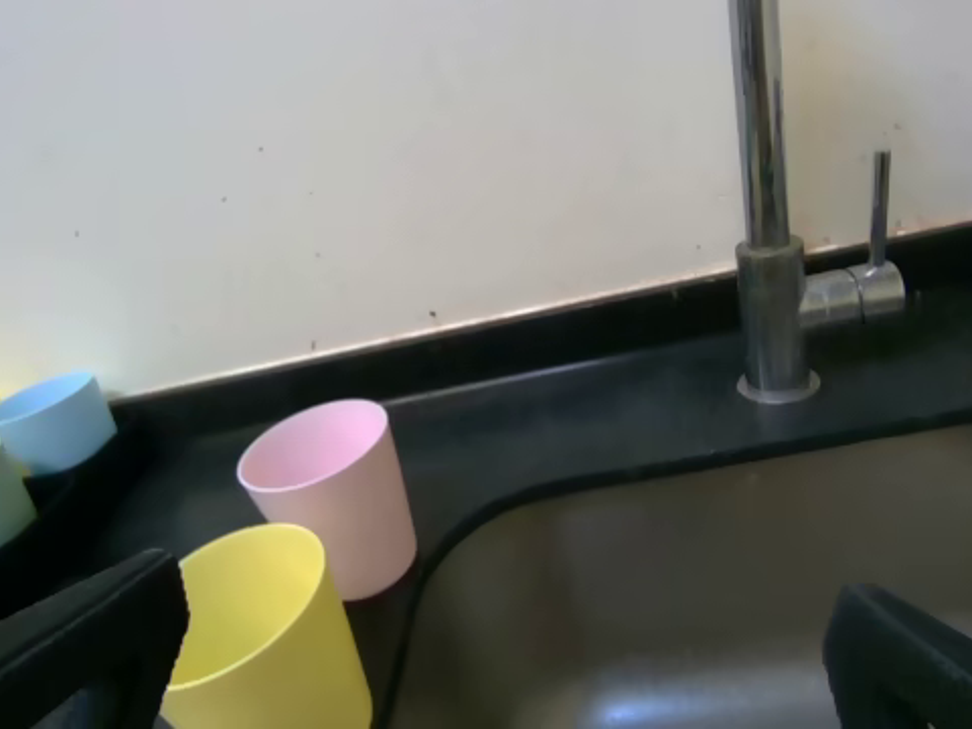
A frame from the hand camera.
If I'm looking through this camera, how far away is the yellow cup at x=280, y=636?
21.2cm

